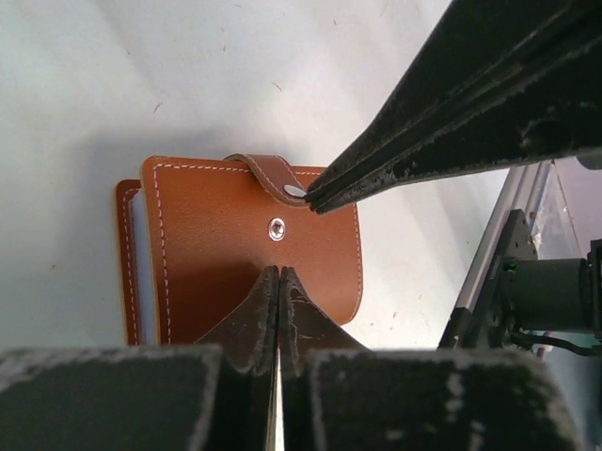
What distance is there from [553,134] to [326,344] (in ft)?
0.193

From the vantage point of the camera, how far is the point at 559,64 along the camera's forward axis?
71mm

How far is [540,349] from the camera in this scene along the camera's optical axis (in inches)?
16.89

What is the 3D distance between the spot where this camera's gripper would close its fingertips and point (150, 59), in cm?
9.7

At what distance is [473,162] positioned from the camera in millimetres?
92

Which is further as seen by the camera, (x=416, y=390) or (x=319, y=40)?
(x=319, y=40)

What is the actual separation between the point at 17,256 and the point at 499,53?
134 millimetres

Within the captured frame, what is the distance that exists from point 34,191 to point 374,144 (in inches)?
4.06

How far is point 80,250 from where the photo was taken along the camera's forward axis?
0.128 m

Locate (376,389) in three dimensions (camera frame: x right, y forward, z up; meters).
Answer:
(0.006, 0.032, -0.013)

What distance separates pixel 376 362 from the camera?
0.033 meters

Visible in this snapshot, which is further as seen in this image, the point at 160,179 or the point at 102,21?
the point at 102,21

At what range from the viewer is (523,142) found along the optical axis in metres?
0.082

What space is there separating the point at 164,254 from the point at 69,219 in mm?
37

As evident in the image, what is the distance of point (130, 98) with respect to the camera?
14.6 cm

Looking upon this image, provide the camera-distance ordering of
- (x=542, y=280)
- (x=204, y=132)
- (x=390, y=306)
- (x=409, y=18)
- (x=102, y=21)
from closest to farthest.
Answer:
(x=102, y=21), (x=204, y=132), (x=390, y=306), (x=409, y=18), (x=542, y=280)

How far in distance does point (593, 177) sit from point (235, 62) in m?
0.597

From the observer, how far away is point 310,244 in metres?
0.165

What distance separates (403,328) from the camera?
26.2cm

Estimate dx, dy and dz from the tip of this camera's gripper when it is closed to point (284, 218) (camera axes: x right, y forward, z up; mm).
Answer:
(2, 5, 21)

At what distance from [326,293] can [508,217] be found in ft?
1.054

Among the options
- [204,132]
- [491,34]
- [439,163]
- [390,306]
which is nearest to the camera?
[491,34]

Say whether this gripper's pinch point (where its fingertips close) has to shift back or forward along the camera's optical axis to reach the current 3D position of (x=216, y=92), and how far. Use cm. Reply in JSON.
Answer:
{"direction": "forward", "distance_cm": 2.6}

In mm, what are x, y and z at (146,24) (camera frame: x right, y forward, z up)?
(-60, 154, 78)

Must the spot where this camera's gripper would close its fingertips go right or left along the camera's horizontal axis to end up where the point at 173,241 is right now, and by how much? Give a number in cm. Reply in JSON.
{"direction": "left", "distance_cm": 3.0}

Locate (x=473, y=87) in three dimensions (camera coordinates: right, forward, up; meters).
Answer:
(0.036, 0.085, 0.029)

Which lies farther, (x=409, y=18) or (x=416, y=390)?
(x=409, y=18)
